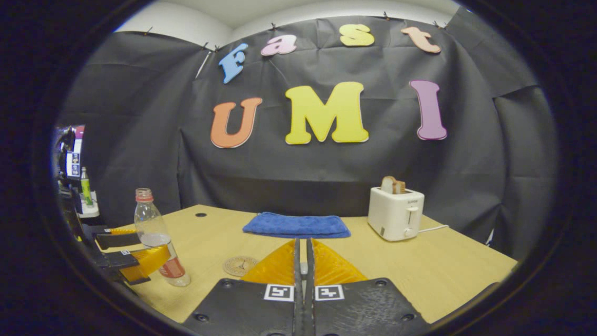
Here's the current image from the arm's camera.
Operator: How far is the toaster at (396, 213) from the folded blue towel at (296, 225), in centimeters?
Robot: Roughly 36 centimeters in a straight line.
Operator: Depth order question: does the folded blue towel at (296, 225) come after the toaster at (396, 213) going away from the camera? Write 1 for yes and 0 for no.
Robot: 1
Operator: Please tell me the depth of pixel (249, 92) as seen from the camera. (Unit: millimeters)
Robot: Close to 869 millimeters.
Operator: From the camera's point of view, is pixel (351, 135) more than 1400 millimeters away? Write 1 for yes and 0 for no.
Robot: 0
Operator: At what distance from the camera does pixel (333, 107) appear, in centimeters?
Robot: 70 centimeters from the camera.
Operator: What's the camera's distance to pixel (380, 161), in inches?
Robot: I'd say 25 inches.
